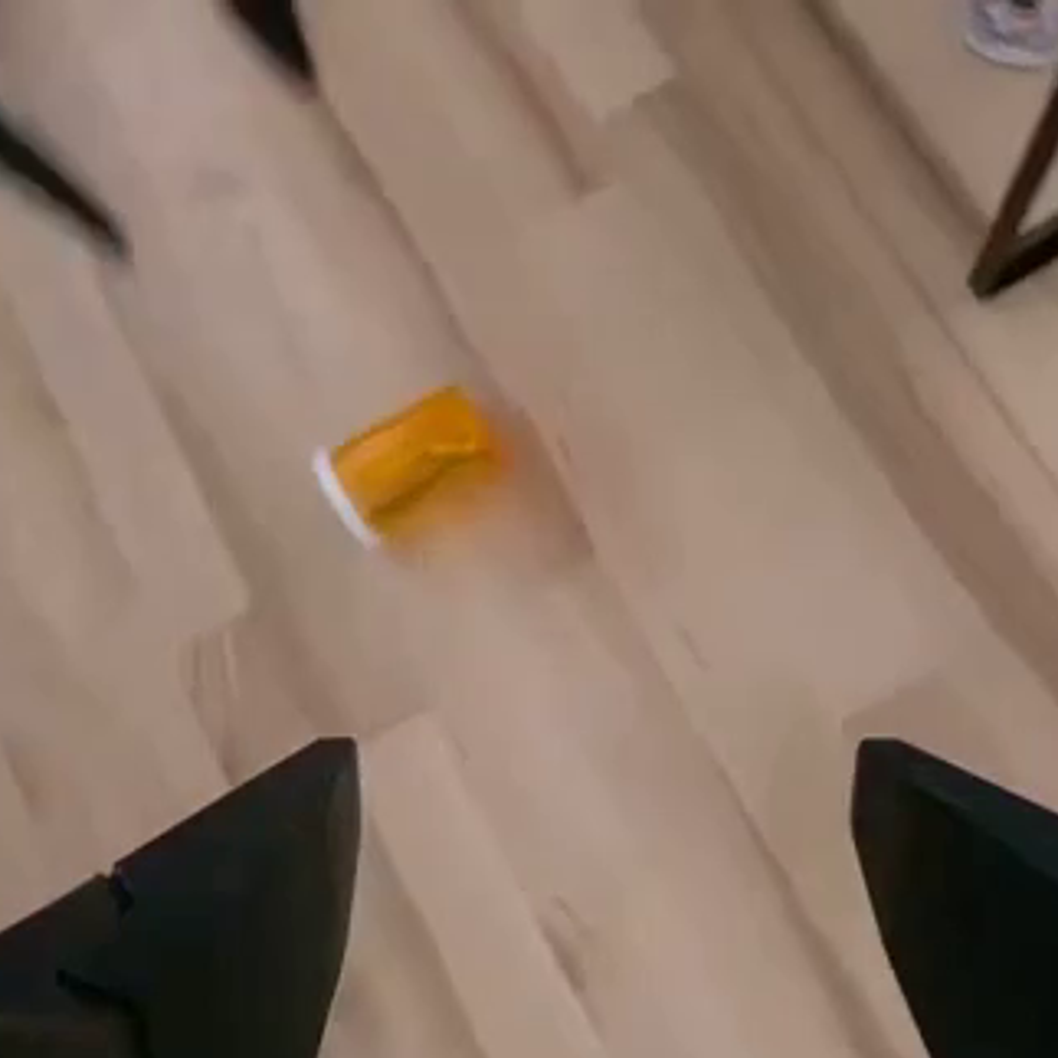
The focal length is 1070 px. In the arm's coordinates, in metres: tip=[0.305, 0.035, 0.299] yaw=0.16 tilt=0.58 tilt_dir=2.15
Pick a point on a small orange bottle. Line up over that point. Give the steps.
Small orange bottle: pixel (420, 456)
Where the gripper would land: (756, 779)
Gap right in the image ≈ -0.123 m
Gap up in the image ≈ 0.124 m
Image right, in the arm's axes = (cos(yaw), sin(yaw)) = (cos(0.16), sin(0.16)) = (0.987, 0.159)
Image up, in the arm's axes = (-sin(yaw), cos(yaw)) = (-0.159, 0.987)
Move = gap right × image right + gap up × image up = -0.123 × (0.987, 0.159) + 0.124 × (-0.159, 0.987) = (-0.141, 0.103) m
Goal = tip + move = (0.305, 0.035) + (-0.141, 0.103) = (0.164, 0.138) m
Distance to move = √((-0.141)² + 0.103²) = 0.175 m
Already lined up (within 0.02 m)? 0.175 ≥ 0.02, so no
